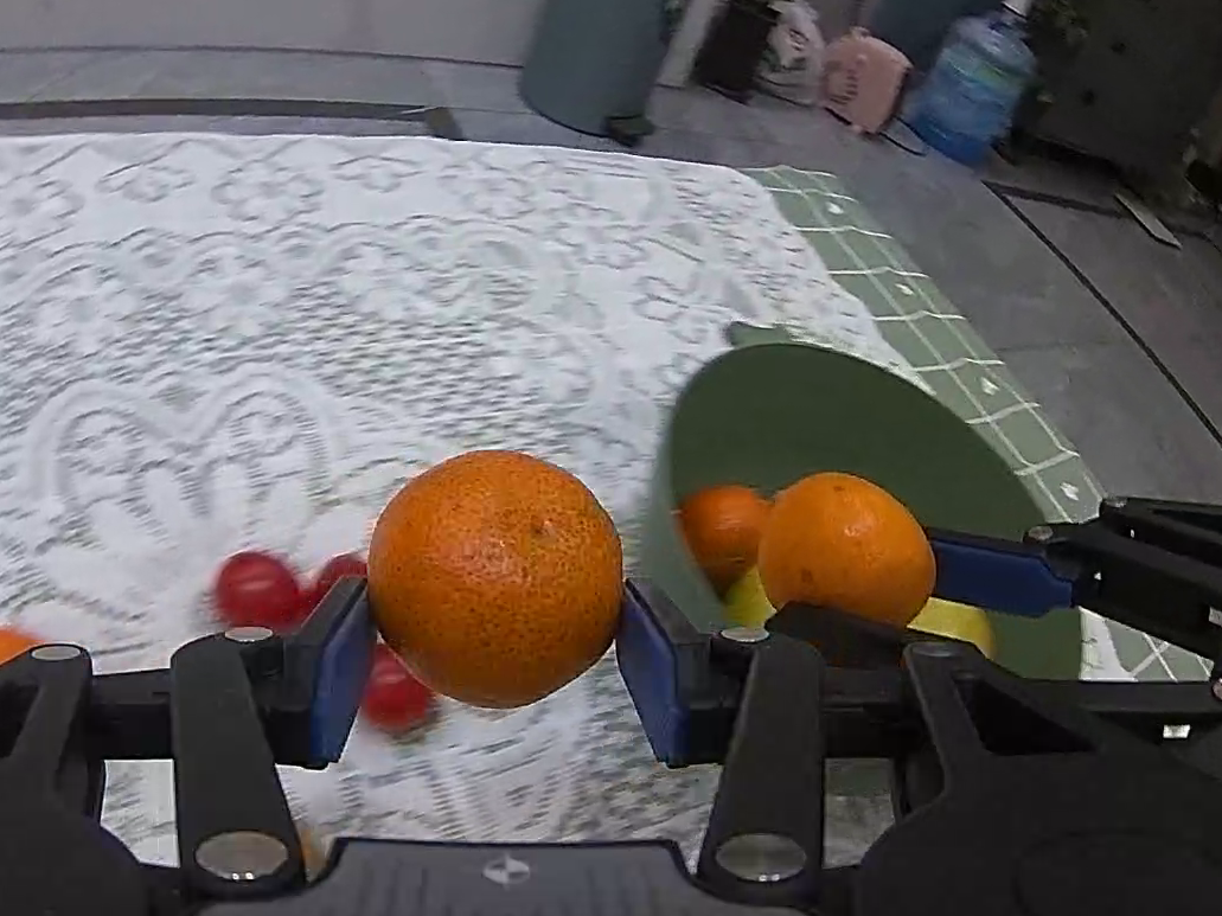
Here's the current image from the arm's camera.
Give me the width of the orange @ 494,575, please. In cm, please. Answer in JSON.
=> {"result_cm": 4.3}
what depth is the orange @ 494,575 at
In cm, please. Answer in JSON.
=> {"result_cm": 13.4}
